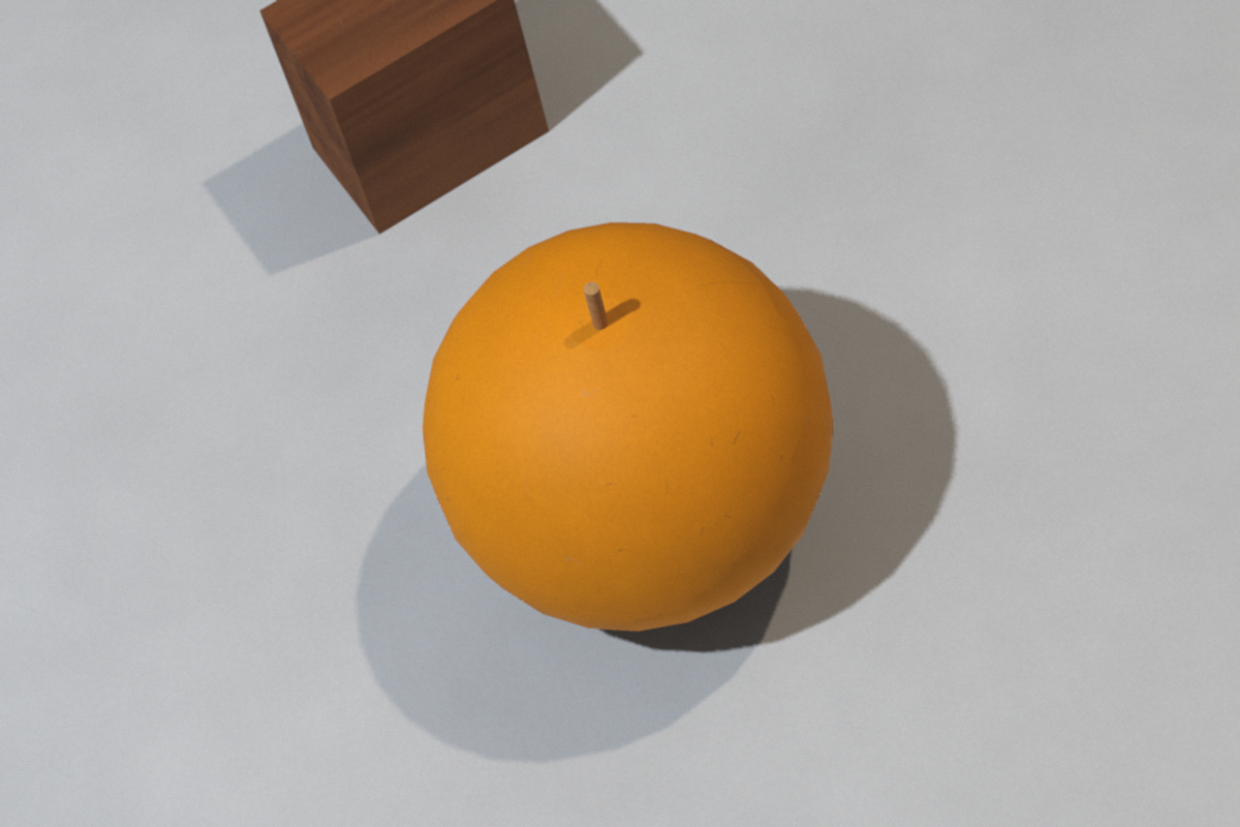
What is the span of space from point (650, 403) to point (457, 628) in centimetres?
7.5

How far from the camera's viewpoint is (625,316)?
445 millimetres

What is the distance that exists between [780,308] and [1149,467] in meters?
0.079

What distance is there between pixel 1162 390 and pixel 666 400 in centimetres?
10.8

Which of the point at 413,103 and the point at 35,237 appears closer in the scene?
the point at 413,103

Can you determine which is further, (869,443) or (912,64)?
(912,64)

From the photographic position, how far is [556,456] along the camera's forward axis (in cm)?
44.1

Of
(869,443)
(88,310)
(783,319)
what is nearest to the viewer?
(783,319)

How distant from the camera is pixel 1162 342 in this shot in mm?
504

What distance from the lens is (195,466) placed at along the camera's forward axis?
20.44 inches

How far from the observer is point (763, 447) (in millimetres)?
446

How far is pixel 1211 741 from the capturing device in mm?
462

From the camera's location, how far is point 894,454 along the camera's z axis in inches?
19.66

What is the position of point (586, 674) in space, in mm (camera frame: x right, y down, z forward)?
(-6, 46, 485)

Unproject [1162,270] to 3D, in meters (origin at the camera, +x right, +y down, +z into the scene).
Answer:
(0.100, -0.026, 0.512)

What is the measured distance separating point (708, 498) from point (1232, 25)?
168mm

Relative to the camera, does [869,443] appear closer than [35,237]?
Yes

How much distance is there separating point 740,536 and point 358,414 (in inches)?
3.96

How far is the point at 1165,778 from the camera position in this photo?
460 mm

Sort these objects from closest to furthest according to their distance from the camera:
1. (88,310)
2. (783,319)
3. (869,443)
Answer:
(783,319) < (869,443) < (88,310)

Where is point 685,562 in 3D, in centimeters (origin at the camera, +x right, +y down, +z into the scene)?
(1.1, 2.4, 44.7)

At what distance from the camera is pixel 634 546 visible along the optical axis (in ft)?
1.456

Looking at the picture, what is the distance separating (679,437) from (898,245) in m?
0.101
